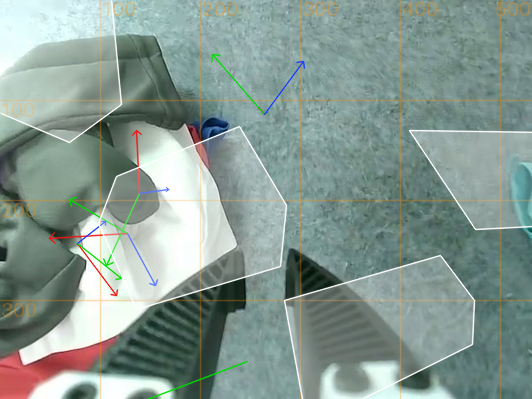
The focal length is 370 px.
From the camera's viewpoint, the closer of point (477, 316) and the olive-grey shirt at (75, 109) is the olive-grey shirt at (75, 109).
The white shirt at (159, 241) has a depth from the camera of 0.245m.
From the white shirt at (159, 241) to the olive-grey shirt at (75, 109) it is 0.093m.
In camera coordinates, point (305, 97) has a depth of 0.322m.
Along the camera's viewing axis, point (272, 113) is 0.320m out.
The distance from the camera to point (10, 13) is 0.359m.
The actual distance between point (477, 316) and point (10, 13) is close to 0.489m.
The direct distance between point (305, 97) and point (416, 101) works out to 0.092m.
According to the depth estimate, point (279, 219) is 0.303m from the camera.
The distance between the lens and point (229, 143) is 0.317m.
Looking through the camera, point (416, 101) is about 0.314m away.
